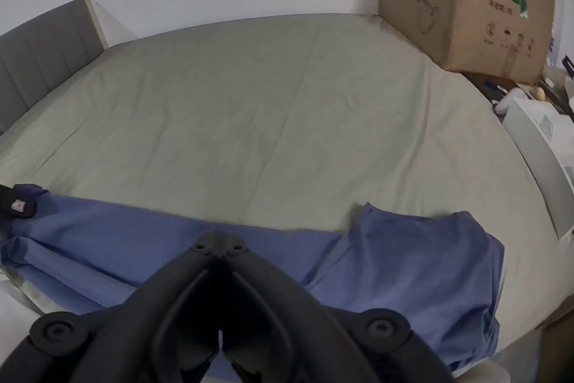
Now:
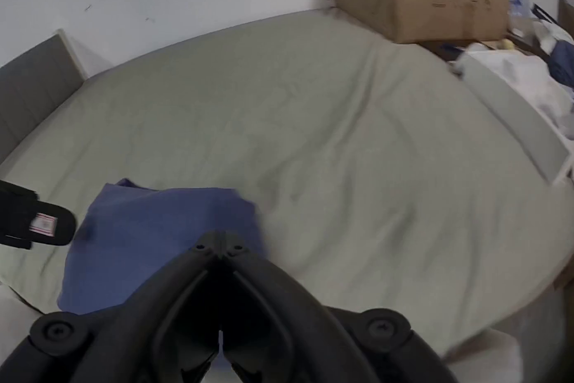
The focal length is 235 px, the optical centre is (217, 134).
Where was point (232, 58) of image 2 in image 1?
[278, 52]
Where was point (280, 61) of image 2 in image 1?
[333, 66]
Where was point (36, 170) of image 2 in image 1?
[49, 144]
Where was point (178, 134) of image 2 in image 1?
[227, 130]
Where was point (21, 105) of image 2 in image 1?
[36, 67]
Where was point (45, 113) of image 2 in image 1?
[60, 78]
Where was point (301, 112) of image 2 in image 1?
[362, 129]
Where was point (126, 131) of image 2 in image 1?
[160, 115]
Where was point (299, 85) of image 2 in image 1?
[357, 97]
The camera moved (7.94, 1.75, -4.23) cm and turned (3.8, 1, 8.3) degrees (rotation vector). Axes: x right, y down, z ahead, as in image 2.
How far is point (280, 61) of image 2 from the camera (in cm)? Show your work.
Same point in image 1: (333, 66)
Lens distortion: too large to triangulate
Depth: about 54.0 cm
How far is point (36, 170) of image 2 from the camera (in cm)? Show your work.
Same point in image 1: (49, 144)
Lens distortion: too large to triangulate
Depth: about 49.6 cm
